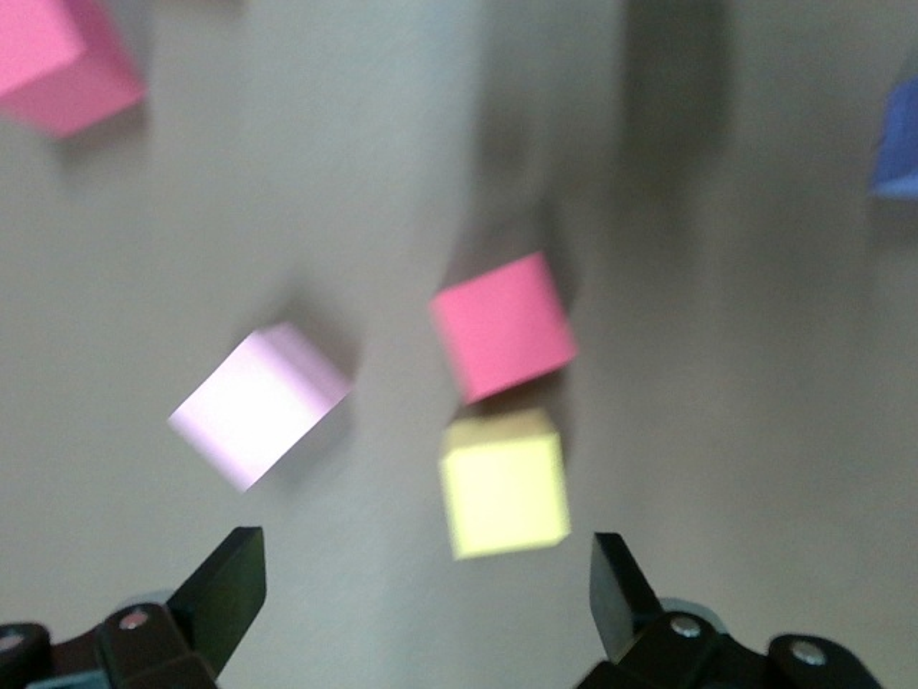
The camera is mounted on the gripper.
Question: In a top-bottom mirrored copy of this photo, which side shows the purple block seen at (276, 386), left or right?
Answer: left

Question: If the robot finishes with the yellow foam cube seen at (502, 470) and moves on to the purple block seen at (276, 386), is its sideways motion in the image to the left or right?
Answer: left

